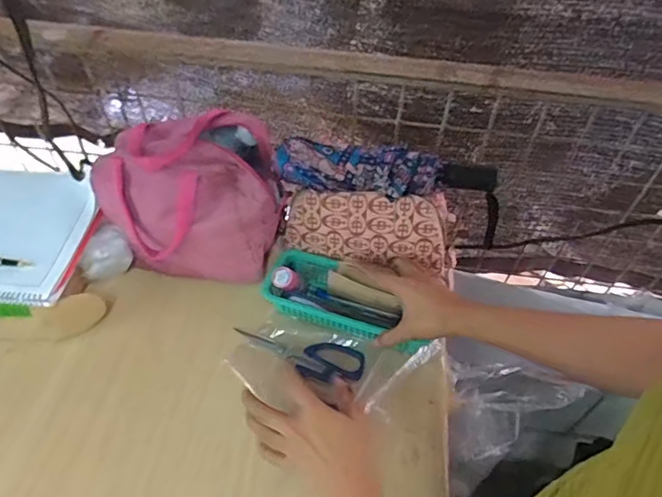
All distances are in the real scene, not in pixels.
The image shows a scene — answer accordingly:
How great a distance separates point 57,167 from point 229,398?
472 mm

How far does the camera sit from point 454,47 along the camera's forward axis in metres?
0.925

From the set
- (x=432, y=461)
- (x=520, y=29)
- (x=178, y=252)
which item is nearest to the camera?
(x=432, y=461)

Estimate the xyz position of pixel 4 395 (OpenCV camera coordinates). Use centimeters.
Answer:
(-41.6, 18.7, 62.8)

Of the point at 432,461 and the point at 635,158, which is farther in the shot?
the point at 635,158

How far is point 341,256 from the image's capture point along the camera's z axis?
2.321 ft

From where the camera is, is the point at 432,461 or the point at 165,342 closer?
the point at 432,461

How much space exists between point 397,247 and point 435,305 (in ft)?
0.412

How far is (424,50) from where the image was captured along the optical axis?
94.6 cm

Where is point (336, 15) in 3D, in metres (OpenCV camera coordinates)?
(0.010, -0.452, 0.956)

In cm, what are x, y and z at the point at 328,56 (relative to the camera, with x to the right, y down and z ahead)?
(-0.2, -22.0, 56.6)

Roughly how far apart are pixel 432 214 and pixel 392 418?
0.264m

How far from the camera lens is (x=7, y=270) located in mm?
642

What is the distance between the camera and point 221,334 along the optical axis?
2.219 ft

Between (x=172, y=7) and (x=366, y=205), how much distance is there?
677mm

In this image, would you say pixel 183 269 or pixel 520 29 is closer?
pixel 183 269

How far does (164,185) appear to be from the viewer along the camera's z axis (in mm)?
608

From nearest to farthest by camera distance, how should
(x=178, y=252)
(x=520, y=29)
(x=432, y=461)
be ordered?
(x=432, y=461) < (x=178, y=252) < (x=520, y=29)

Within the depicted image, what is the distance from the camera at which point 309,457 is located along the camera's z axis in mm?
506

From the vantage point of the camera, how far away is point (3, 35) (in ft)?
1.966

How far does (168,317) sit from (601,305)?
711 millimetres

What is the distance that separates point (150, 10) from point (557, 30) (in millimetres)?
810

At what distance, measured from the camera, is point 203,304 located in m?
0.707
